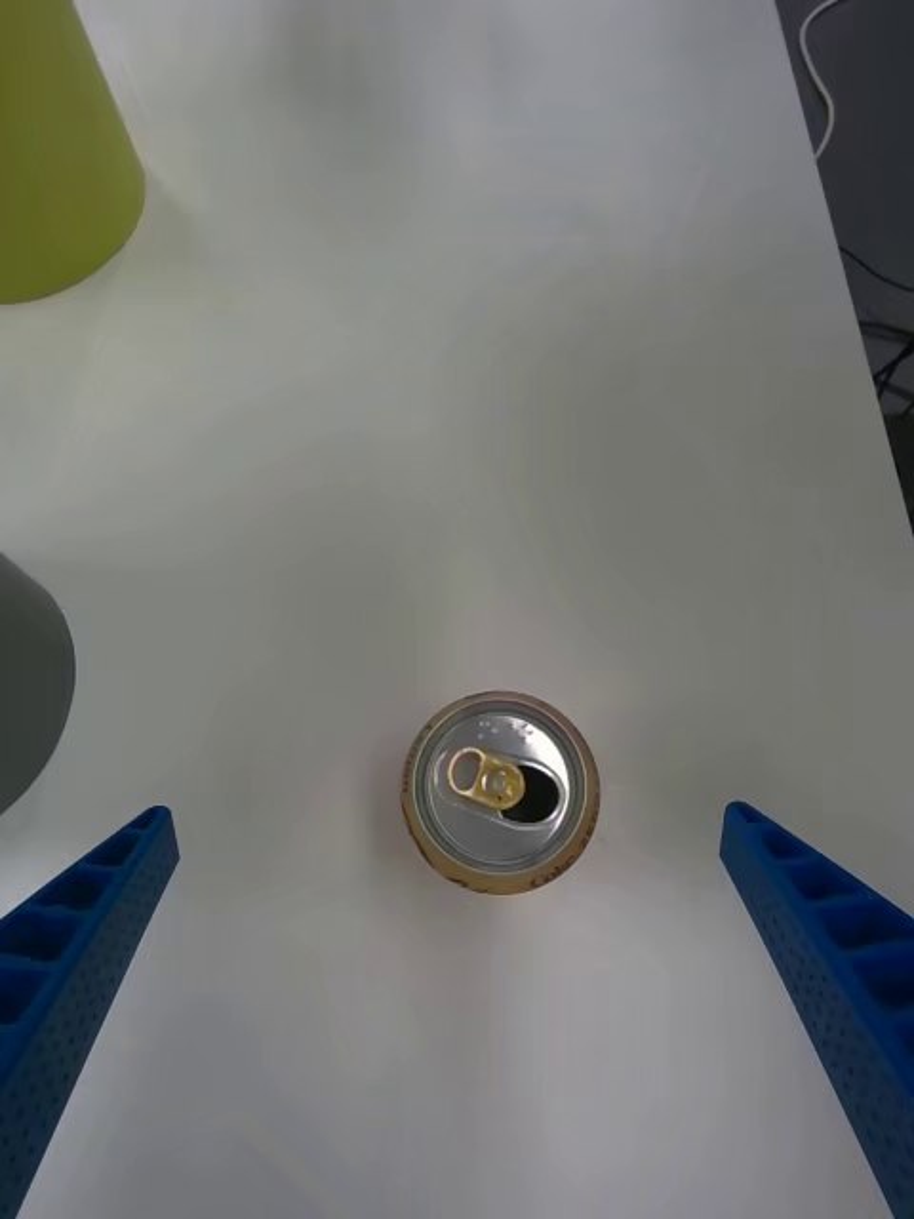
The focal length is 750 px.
Verify: width of the can > 2in?
(A) No
(B) Yes
B
